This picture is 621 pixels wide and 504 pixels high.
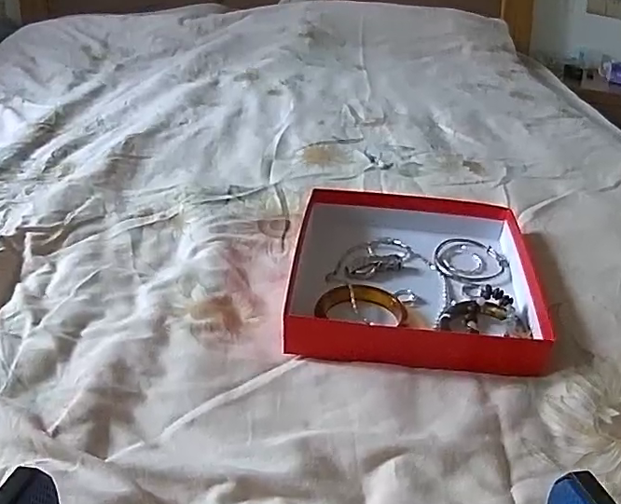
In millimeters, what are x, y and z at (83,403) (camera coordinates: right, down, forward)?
(-164, 107, 381)

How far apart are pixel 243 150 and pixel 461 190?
30.5 centimetres

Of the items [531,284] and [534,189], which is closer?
[531,284]

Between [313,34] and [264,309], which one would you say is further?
[313,34]

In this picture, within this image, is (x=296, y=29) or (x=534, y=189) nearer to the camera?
(x=534, y=189)

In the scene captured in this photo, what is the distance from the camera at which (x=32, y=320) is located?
1.535ft

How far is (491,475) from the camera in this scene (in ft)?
1.079

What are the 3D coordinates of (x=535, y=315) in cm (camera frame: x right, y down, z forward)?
(18.5, 4.9, 44.6)

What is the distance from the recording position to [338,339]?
16.37 inches

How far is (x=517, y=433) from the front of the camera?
36.0 centimetres

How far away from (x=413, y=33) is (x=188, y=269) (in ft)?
3.996

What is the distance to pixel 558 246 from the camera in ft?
1.799

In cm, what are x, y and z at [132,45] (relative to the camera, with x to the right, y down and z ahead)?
(-48.4, -58.0, 146.7)

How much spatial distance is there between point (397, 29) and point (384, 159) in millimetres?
901

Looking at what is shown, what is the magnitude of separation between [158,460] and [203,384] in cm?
7.4

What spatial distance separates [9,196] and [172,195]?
0.764 feet

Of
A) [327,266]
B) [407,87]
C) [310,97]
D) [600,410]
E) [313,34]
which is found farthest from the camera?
[313,34]

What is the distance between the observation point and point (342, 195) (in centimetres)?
57.8

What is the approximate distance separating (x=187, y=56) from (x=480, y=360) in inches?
44.02

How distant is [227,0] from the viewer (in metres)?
1.866

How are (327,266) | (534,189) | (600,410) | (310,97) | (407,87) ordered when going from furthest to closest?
(407,87) > (310,97) > (534,189) > (327,266) > (600,410)

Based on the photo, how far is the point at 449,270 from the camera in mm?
530

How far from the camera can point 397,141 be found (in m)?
0.817
